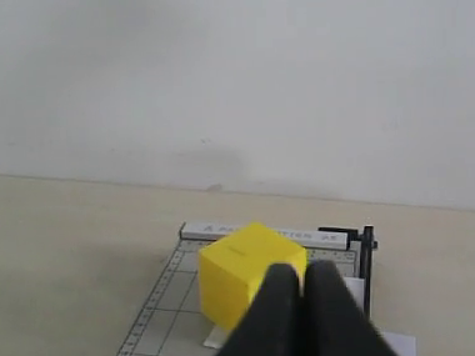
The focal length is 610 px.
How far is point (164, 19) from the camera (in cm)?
67.4
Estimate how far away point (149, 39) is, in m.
0.69
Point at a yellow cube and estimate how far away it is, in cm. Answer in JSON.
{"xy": [233, 266], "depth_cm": 45.5}
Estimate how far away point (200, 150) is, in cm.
73.7
